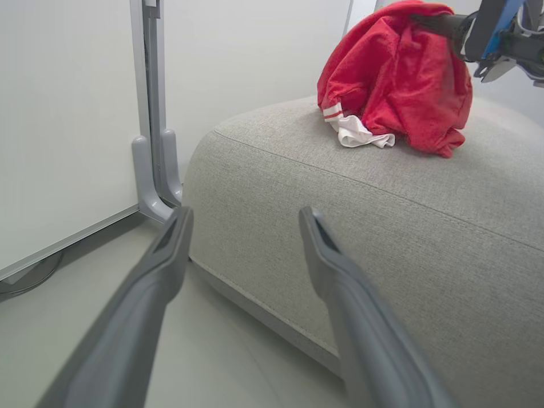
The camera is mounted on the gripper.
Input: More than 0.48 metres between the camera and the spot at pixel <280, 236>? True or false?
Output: False
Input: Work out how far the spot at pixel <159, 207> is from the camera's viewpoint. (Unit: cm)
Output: ~66.7 centimetres
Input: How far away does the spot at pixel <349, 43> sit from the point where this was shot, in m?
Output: ~0.333 metres
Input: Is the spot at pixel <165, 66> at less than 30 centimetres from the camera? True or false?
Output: False
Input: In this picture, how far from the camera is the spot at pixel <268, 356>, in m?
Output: ~0.473 metres
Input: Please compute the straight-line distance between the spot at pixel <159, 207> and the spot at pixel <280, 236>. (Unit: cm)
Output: ~42.9 centimetres
